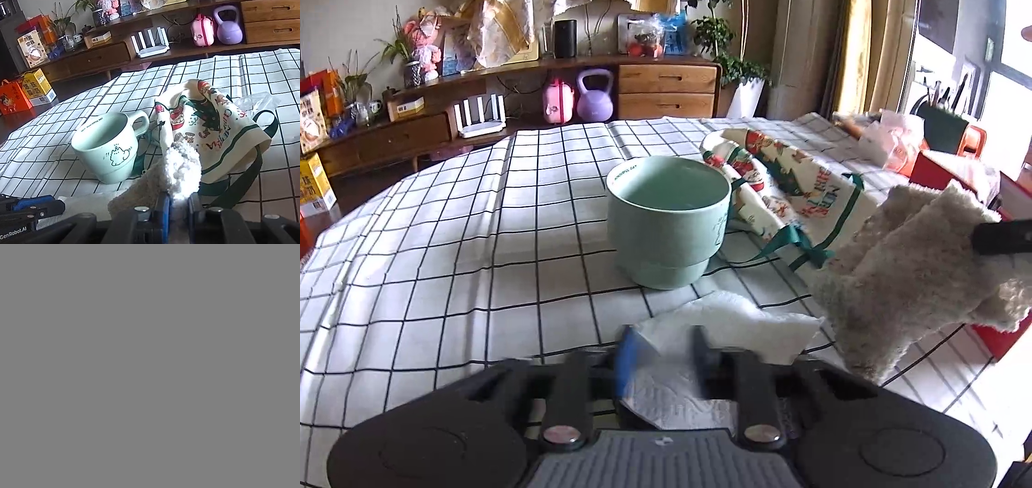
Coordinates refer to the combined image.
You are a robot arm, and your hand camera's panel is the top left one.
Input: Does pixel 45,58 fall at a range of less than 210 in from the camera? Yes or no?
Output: Yes.
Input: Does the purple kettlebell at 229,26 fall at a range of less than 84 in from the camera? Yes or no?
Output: Yes.
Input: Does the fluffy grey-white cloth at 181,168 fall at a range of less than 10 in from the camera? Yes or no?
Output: Yes.
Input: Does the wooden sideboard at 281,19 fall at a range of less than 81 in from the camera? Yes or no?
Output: Yes.
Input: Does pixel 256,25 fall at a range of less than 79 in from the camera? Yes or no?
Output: Yes.
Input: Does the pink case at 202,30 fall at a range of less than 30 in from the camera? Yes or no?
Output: No.
